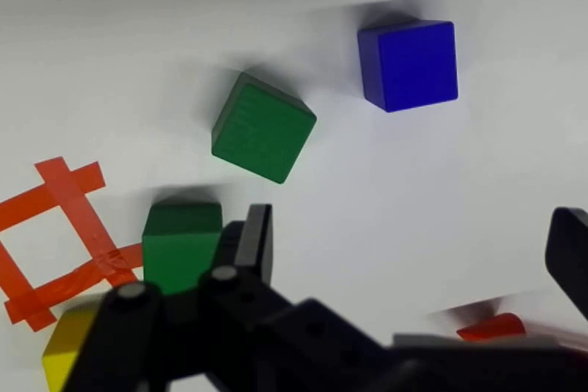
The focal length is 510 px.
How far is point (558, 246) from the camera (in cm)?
15.7
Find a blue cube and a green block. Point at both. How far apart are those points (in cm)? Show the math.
Blue cube: at (409, 66), depth ≈ 31.3 cm
Green block: at (262, 128), depth ≈ 30.6 cm
Offset across the image ≈ 9.8 cm
Depth offset = 31.3 - 30.6 = 0.7 cm
Distance = sqrt(offset across the image^2 + depth offset^2) = sqrt(9.8^2 + 0.7^2) = 9.8 cm
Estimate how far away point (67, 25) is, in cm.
31.5
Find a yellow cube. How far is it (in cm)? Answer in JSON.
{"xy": [61, 350], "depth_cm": 32.6}
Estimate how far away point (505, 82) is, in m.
0.383
